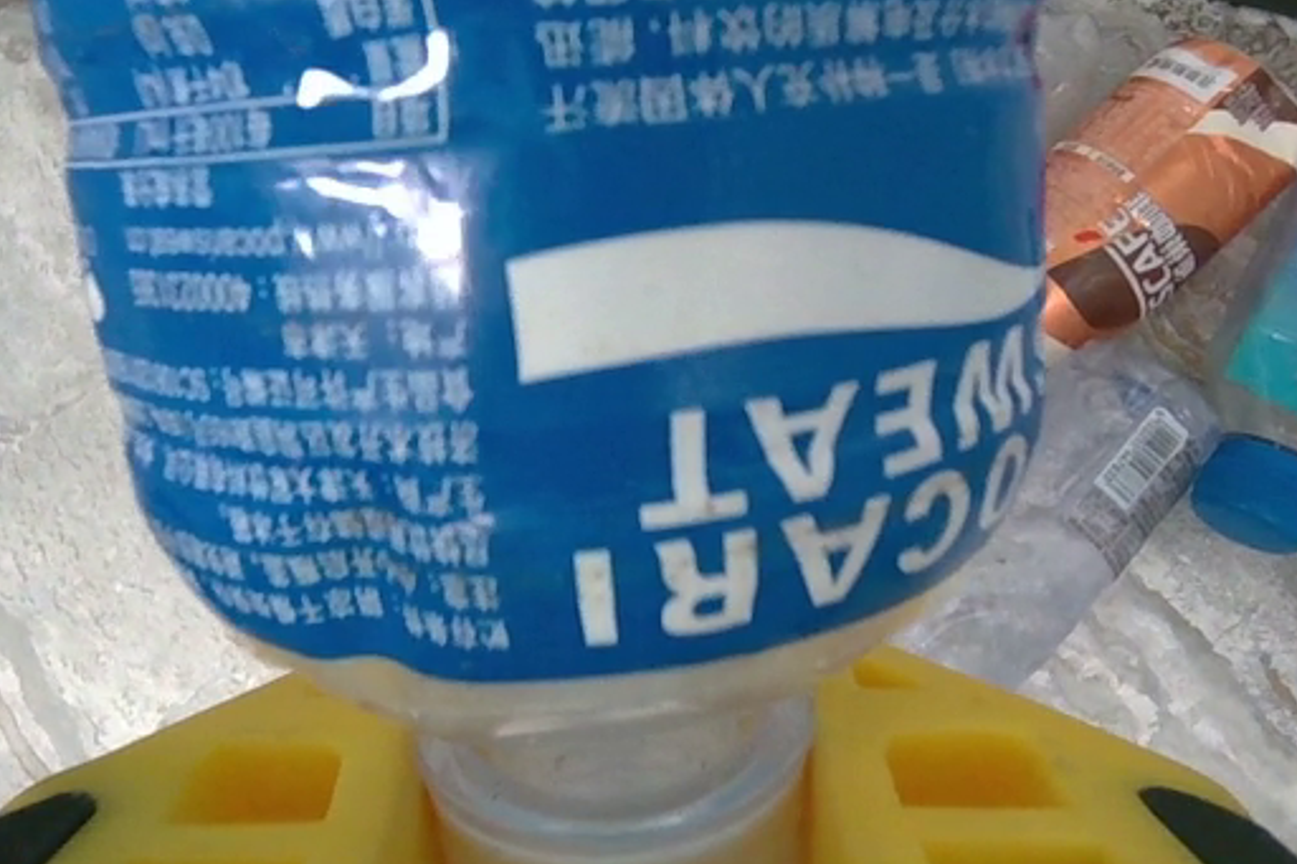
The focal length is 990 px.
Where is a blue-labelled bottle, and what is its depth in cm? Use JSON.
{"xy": [553, 209], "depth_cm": 4.8}
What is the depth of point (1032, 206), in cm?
6.2
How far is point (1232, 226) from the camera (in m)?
0.30
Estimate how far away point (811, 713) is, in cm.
7.2
